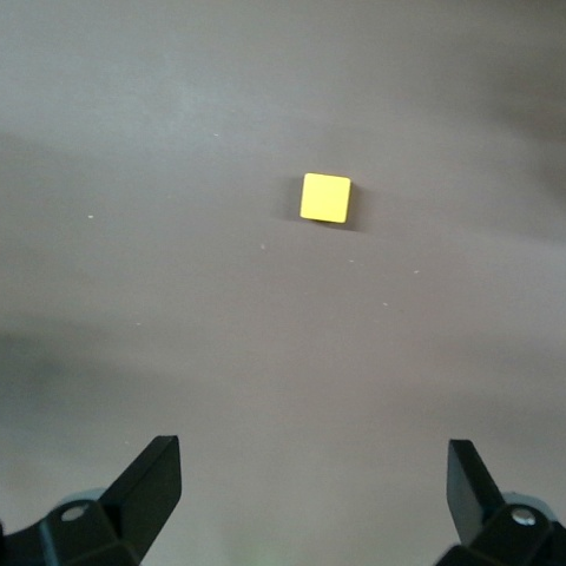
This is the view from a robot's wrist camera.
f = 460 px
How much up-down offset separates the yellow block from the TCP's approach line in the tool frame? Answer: Looks like 0.115 meters up.
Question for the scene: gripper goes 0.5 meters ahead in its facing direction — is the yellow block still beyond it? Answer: No.
